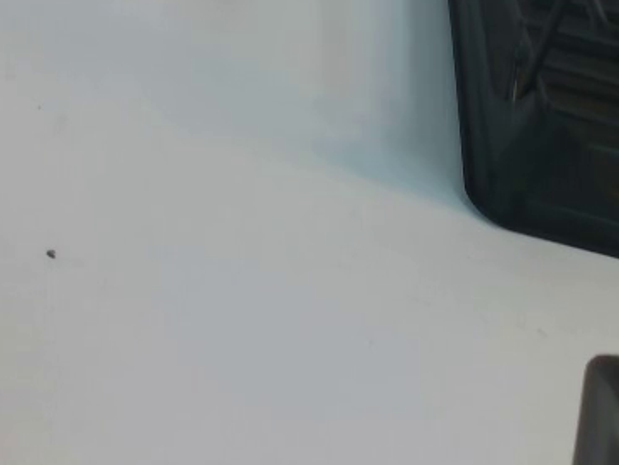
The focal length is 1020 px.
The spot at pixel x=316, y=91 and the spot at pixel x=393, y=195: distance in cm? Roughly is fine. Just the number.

6

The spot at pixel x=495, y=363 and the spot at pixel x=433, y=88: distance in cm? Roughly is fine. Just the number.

14

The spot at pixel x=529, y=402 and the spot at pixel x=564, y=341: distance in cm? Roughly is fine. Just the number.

3

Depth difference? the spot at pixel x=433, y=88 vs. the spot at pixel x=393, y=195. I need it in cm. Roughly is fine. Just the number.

6

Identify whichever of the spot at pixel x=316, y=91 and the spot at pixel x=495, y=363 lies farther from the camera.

spot at pixel x=316, y=91

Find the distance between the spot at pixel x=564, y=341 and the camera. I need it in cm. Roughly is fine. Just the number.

32

